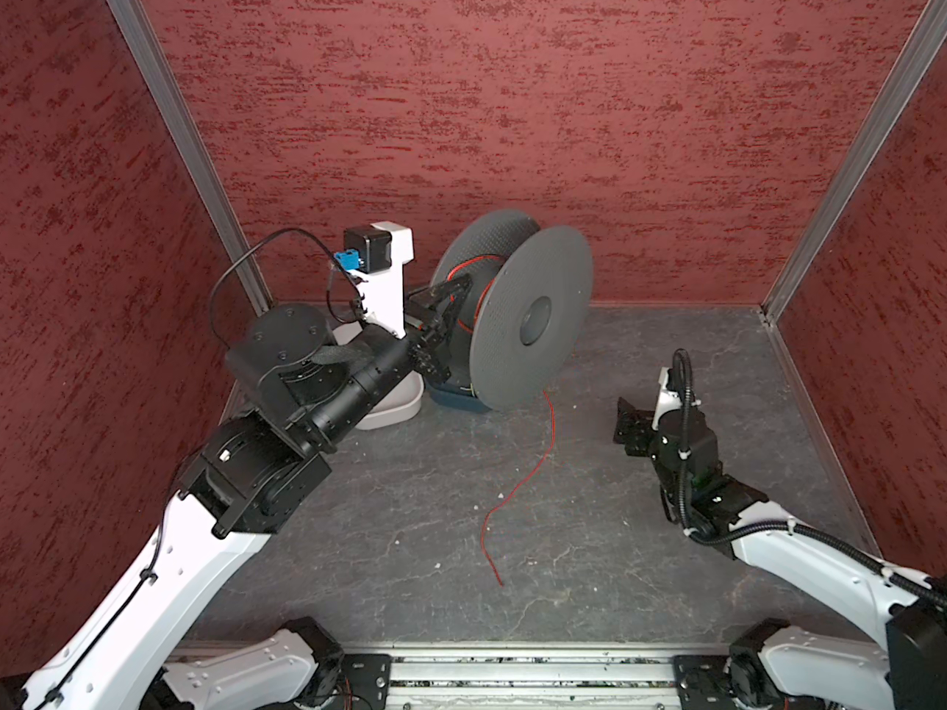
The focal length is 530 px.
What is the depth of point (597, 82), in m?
0.87
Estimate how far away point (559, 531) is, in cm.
90.6
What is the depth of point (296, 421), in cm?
39.0
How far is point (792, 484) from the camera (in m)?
0.96
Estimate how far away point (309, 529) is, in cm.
90.7
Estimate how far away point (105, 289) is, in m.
0.77
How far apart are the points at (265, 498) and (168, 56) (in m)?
0.83
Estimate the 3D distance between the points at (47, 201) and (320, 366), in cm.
56.6
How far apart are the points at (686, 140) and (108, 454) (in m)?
1.06
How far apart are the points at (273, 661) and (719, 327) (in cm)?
105.2
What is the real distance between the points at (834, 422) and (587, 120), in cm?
76.0
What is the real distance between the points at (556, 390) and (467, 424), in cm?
19.9
